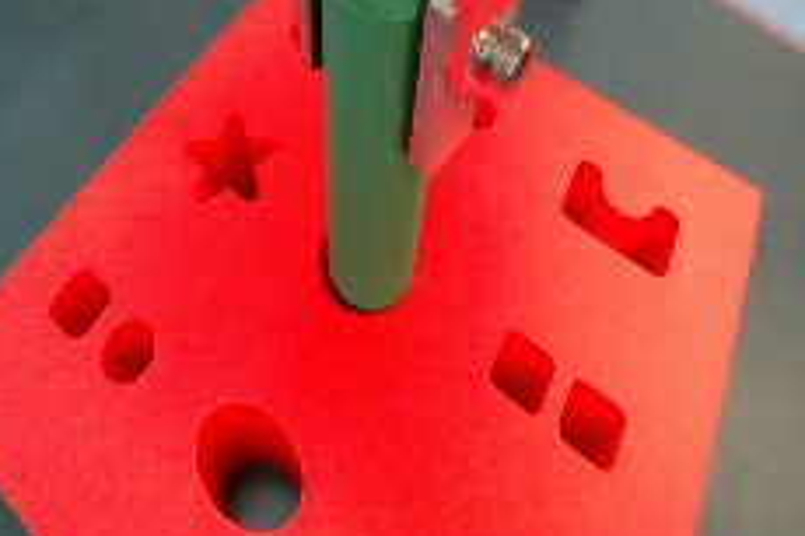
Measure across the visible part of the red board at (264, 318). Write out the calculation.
True size ~ 24.9 cm
Endpoints: (15, 268), (718, 411)
Size in pixels = sqrt((718 - 15)**2 + (411 - 268)**2) = 717 px
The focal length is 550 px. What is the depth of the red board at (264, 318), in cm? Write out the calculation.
Depth = focal length * true size / size in pixels = 550 * 24.9 / 717 = 19.1 cm
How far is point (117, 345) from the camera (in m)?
0.19
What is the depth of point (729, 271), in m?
0.20
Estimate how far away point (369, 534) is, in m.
0.16
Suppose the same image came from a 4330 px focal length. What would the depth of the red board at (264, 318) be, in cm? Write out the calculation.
Depth = focal length * true size / size in pixels = 4330 * 24.9 / 717 = 150.4 cm
